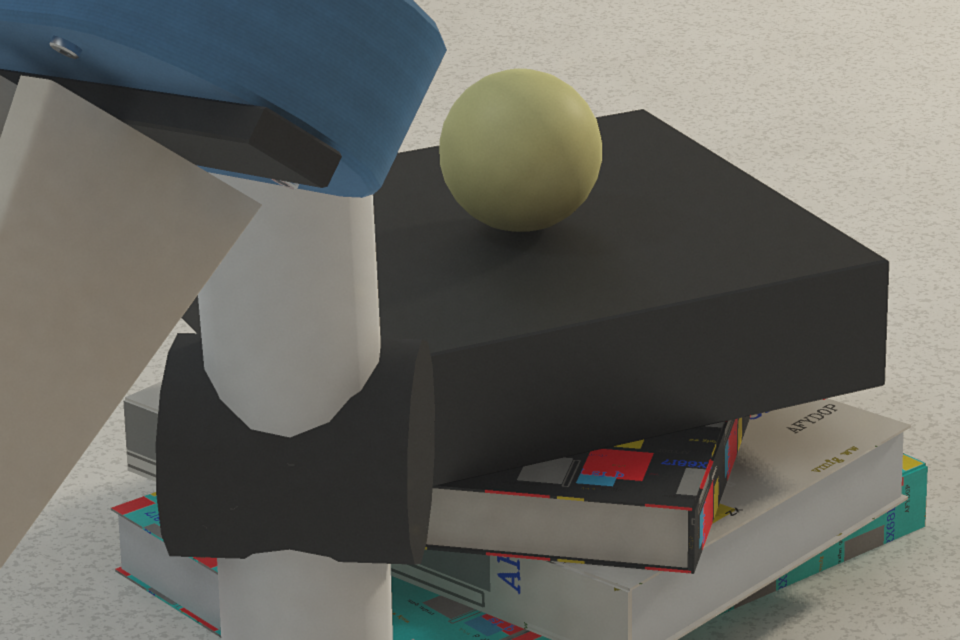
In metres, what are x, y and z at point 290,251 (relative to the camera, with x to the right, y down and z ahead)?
(-0.052, -0.019, 0.888)

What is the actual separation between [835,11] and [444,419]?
779mm

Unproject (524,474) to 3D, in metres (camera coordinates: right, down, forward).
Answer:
(0.015, 0.051, 1.068)

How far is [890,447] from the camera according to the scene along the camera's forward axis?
1.152 m

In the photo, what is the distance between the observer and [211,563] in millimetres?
1129

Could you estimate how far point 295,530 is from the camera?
0.926 meters

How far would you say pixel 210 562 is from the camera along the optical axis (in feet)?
3.705

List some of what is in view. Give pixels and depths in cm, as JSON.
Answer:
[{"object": "ball", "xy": [520, 150], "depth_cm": 110.3}]

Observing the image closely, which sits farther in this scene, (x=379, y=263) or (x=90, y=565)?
(x=90, y=565)

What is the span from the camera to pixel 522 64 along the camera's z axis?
1.701 meters

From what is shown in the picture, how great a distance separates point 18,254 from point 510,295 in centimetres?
59.5

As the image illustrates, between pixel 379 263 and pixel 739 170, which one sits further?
pixel 739 170

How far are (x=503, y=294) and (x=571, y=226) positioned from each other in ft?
0.216

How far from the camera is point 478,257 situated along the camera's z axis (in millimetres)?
1116

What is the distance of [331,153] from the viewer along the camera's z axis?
0.476m

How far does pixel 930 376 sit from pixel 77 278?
862mm

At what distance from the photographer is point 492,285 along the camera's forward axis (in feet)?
3.586
